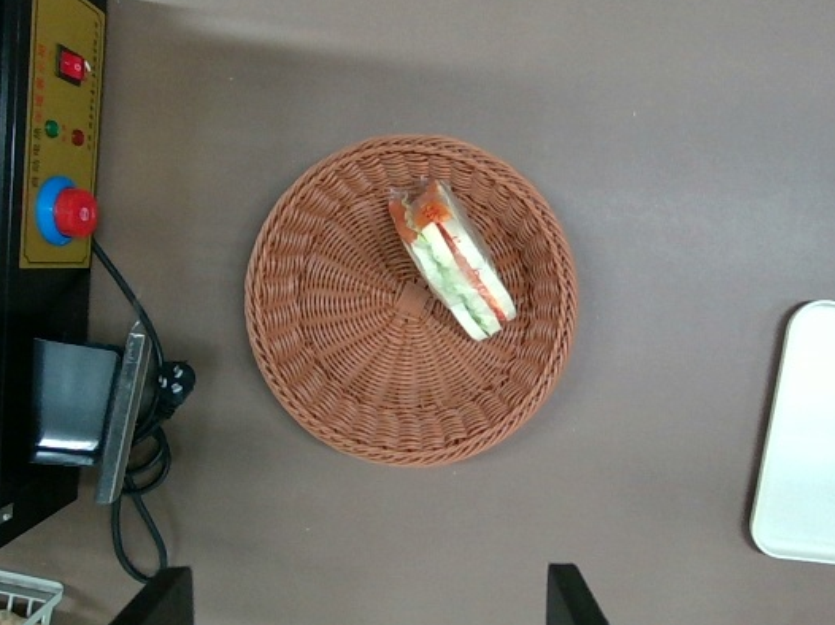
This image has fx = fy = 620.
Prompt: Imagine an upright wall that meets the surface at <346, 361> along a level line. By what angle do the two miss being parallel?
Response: 87°

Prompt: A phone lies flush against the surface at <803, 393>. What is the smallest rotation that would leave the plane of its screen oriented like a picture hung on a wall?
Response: 90°

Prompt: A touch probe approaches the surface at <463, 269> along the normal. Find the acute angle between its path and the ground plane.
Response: 45°

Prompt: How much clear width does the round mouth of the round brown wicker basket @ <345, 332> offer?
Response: 273 millimetres

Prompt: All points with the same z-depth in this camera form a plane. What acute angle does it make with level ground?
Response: 5°

